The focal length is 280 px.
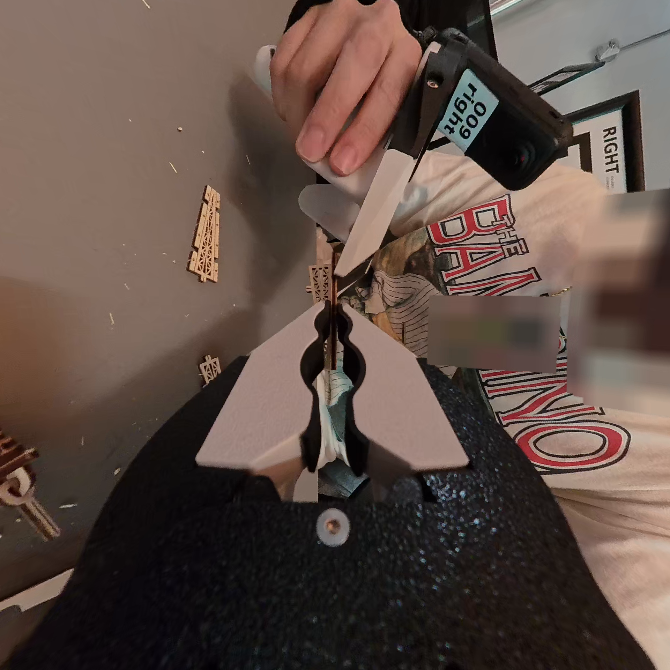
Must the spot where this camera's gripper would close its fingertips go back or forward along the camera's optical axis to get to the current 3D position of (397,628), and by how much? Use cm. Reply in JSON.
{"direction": "back", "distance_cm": 11.3}

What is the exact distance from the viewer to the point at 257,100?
0.234 m

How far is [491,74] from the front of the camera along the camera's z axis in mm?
174

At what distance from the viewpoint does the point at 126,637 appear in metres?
0.039

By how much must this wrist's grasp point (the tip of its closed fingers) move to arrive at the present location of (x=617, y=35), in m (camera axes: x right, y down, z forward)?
(2.434, -2.570, 2.272)

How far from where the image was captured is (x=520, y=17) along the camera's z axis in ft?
8.879

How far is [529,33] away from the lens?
268.2 centimetres

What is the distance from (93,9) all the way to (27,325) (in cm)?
14.7

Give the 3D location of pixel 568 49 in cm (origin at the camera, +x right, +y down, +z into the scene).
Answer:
(213.1, -260.2, 256.4)

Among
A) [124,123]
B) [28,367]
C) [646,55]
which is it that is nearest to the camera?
[28,367]

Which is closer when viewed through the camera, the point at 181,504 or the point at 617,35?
the point at 181,504

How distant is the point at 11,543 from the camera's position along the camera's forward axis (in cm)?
9.0

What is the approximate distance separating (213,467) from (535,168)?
0.802 ft

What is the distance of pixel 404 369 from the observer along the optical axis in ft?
0.304

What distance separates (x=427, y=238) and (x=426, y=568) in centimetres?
41.8

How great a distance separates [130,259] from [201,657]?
144mm

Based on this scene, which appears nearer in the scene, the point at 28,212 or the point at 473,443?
the point at 473,443

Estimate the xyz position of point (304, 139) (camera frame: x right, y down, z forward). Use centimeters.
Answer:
(-1.6, -9.8, 14.1)

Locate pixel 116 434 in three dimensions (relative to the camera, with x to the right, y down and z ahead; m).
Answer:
(-0.092, 0.042, 0.119)

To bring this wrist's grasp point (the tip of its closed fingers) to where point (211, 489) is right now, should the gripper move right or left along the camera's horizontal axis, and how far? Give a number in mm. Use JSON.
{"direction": "left", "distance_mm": 26}

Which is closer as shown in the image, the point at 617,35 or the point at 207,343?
the point at 207,343

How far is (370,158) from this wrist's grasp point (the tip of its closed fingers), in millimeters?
80

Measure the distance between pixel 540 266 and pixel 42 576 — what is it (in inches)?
18.28

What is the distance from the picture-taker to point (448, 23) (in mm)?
725

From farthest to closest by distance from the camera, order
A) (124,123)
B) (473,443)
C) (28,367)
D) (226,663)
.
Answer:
(124,123) > (28,367) > (473,443) > (226,663)

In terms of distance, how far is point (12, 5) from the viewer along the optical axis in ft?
0.338

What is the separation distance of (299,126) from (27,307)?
0.165m
